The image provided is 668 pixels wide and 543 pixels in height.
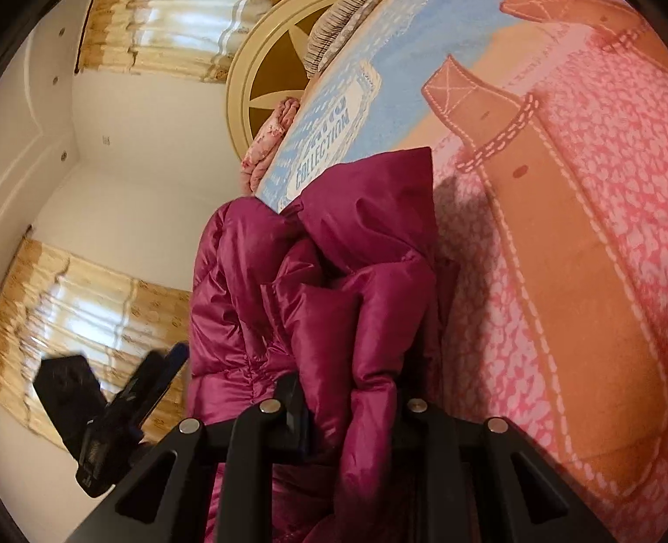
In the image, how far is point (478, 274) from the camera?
9.9 centimetres

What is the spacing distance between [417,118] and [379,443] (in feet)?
0.691

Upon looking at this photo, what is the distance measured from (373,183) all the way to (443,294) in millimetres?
54

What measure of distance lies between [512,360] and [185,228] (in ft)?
7.903

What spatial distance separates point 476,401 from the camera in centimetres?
7.9

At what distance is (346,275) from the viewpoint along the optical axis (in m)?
0.108

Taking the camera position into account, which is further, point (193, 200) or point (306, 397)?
point (193, 200)

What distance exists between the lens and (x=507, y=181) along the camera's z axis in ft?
0.310

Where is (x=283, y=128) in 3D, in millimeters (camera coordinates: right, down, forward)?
(-256, -720, 1211)

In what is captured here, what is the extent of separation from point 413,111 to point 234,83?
1.753 m

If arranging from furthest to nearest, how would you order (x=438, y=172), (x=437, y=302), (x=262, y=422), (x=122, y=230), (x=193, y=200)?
(x=193, y=200), (x=122, y=230), (x=438, y=172), (x=437, y=302), (x=262, y=422)

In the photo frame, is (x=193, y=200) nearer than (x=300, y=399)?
No

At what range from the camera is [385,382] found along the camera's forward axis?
0.250 feet

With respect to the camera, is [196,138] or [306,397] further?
[196,138]

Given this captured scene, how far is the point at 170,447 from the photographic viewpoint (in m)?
0.053

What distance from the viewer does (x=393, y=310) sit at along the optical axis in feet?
0.277

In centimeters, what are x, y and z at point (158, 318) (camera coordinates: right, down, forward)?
(-124.8, 31.8, 160.3)

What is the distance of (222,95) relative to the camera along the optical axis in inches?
57.44

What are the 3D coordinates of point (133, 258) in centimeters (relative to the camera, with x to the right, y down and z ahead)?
(-154.8, -12.2, 166.6)

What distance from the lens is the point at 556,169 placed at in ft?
0.233

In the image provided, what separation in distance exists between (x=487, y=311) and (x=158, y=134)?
2.444 meters

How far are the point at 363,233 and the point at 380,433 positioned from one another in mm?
67

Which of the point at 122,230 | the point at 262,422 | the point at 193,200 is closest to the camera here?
the point at 262,422
